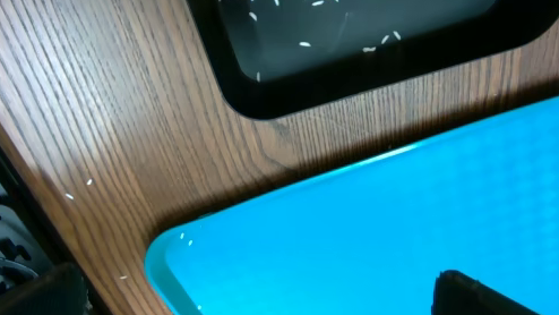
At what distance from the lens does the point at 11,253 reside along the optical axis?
27.0 cm

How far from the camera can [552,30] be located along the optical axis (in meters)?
0.244

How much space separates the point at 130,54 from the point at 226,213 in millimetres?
133

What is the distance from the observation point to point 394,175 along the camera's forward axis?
0.288m

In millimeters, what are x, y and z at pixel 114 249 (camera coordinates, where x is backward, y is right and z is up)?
(-308, -141, -79)

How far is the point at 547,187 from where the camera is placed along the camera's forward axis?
0.303 metres

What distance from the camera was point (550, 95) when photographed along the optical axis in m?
0.267

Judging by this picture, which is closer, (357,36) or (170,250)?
(357,36)

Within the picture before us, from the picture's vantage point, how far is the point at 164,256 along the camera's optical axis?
0.309m

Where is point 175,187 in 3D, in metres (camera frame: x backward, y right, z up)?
(-0.282, -0.081, -0.023)

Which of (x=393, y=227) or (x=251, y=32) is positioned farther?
(x=393, y=227)

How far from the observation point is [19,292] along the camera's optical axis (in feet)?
0.233

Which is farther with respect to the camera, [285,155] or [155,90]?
[285,155]

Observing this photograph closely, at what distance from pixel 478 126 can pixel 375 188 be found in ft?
0.277

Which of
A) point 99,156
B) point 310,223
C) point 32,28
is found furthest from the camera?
point 310,223

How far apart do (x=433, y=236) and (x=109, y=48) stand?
0.292 meters

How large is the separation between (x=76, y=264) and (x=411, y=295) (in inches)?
12.15

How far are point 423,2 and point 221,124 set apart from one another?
0.150 m

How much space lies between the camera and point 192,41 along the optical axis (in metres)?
0.230

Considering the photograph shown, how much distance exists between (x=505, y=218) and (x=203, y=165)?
0.254 m

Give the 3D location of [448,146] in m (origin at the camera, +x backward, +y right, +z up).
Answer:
(-0.279, 0.125, 0.008)

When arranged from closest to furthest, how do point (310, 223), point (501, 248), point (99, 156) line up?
point (99, 156) → point (310, 223) → point (501, 248)

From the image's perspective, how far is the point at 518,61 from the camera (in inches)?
9.95
